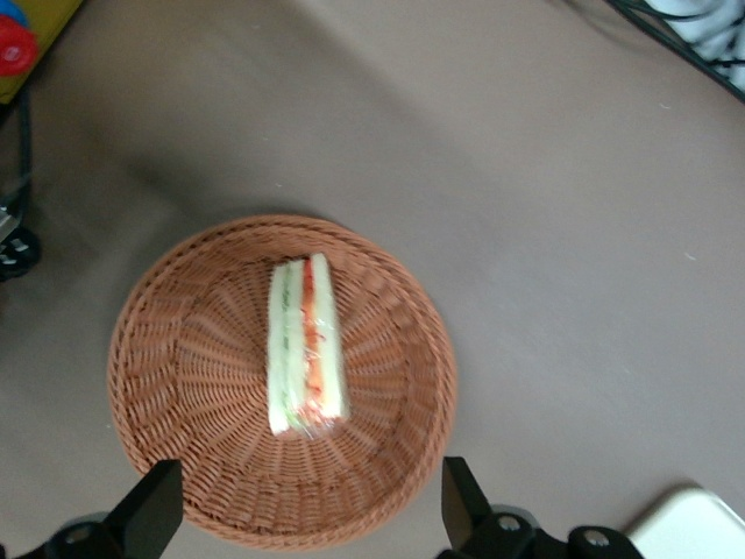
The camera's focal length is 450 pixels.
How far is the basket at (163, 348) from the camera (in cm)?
37.6
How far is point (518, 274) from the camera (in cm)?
41.7
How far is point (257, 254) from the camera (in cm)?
39.2
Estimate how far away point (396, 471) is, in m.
0.40
